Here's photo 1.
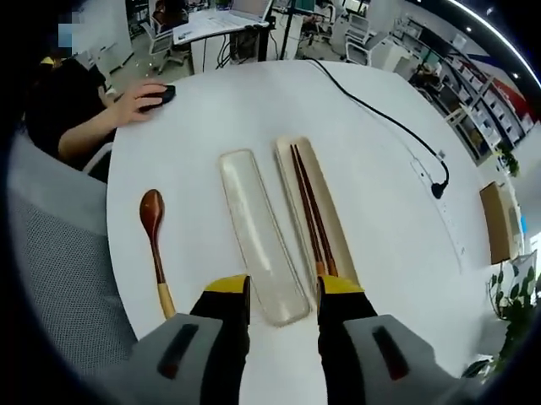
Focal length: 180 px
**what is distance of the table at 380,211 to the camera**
24.7 cm

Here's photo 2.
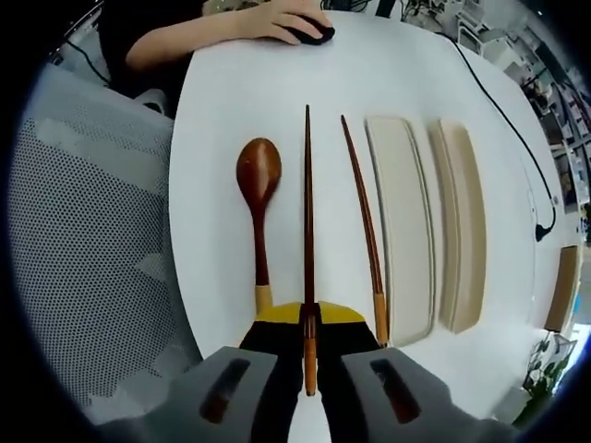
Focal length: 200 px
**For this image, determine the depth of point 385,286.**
15.8 cm

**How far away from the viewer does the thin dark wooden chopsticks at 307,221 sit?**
16.1 cm

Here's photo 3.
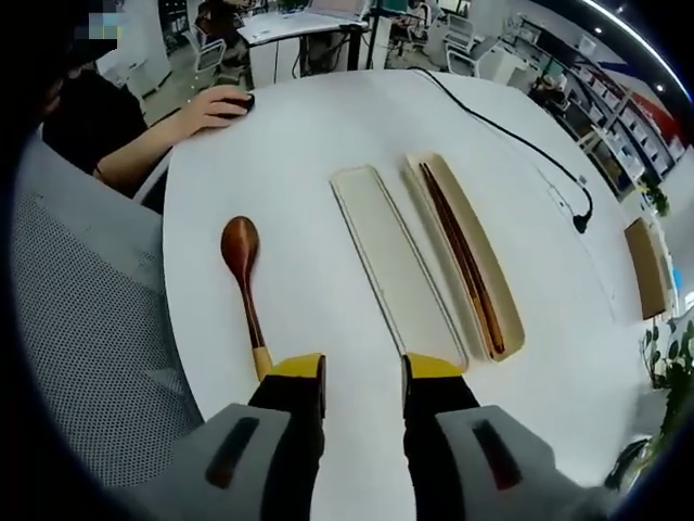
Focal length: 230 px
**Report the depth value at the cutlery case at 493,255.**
20.1 cm

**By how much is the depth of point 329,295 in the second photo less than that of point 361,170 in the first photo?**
12.1 cm

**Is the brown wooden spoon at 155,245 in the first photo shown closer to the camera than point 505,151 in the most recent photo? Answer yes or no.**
yes

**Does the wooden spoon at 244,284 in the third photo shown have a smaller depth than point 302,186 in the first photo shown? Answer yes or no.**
yes

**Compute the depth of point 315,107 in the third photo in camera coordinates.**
31.7 cm

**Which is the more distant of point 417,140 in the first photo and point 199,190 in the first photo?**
point 417,140 in the first photo

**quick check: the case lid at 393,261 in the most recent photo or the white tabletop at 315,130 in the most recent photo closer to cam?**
the case lid

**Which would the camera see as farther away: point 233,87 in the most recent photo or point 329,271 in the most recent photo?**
point 233,87 in the most recent photo

